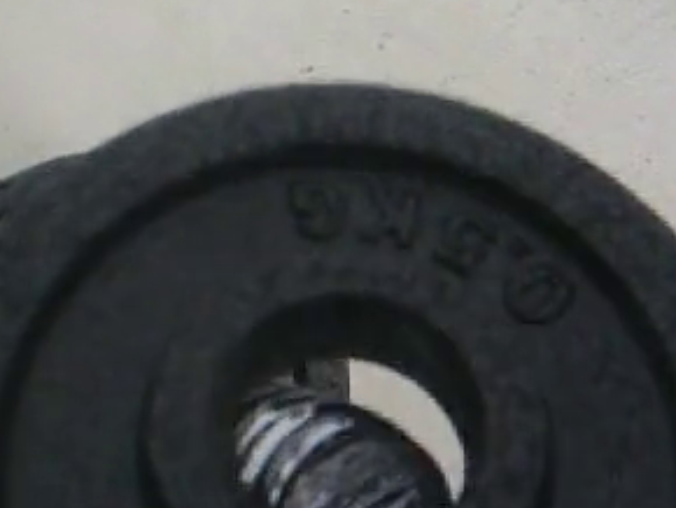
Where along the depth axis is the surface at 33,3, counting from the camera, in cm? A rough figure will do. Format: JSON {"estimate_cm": 45}
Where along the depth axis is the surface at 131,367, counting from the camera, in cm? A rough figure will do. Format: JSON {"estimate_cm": 11}
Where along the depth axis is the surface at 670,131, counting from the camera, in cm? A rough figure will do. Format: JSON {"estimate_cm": 32}
